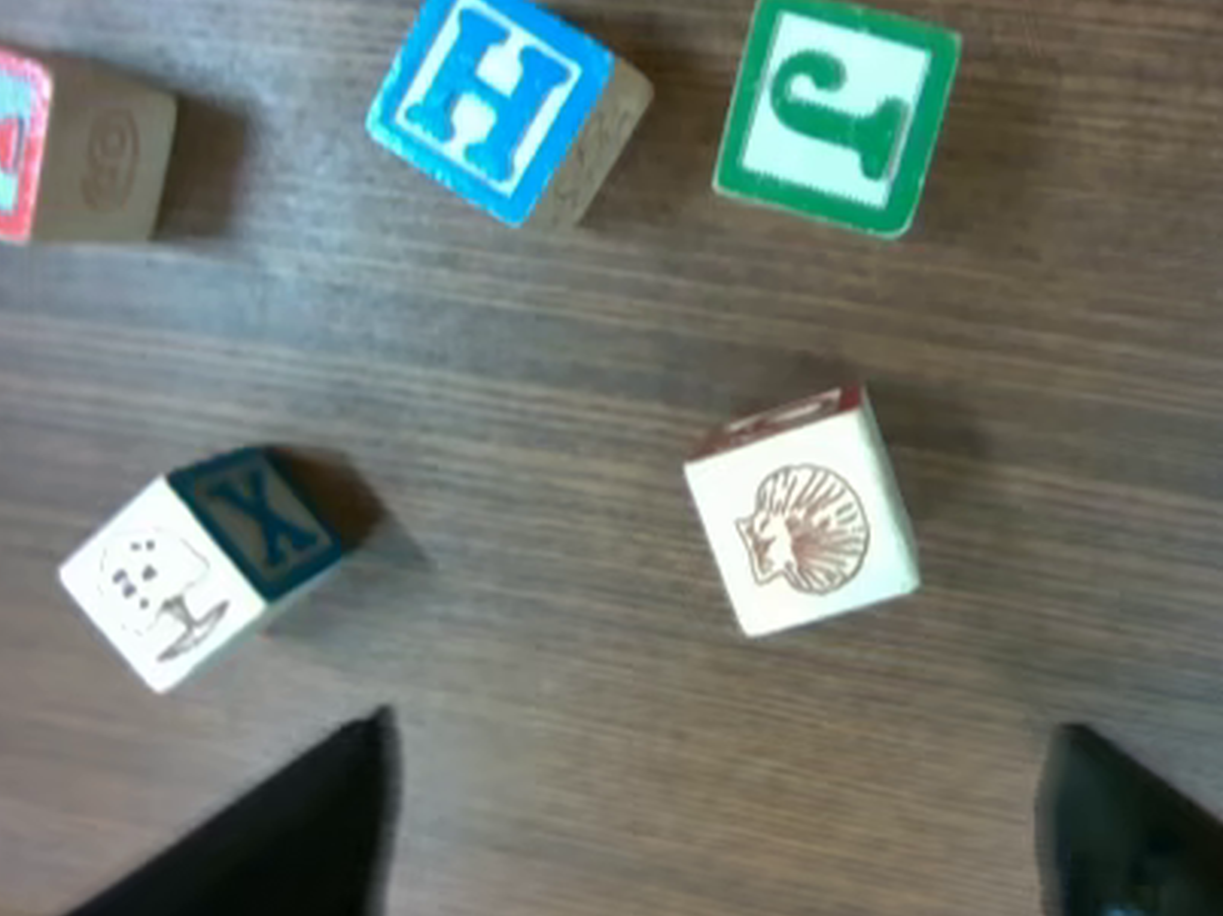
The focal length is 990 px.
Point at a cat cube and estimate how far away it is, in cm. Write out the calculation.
Pixel: (214, 552)
Edge pixels: (143, 490), (256, 629)
Span in pixels = √((256 - 143)² + (629 - 490)²) = 179 px
Actual span ≈ 3.1 cm
Distance from the camera = focal length · actual span / span in pixels = 990 · 3.1 / 179 = 17.1 cm
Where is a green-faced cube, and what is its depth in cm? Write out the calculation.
Pixel: (847, 65)
Edge pixels: (811, 216), (863, 6)
Span in pixels = √((863 - 811)² + (216 - 6)²) = 216 px
Actual span ≈ 3.0 cm
Distance from the camera = focal length · actual span / span in pixels = 990 · 3.0 / 216 = 13.8 cm
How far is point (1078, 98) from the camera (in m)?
0.167
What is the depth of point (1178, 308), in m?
0.170
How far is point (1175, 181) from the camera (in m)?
0.167
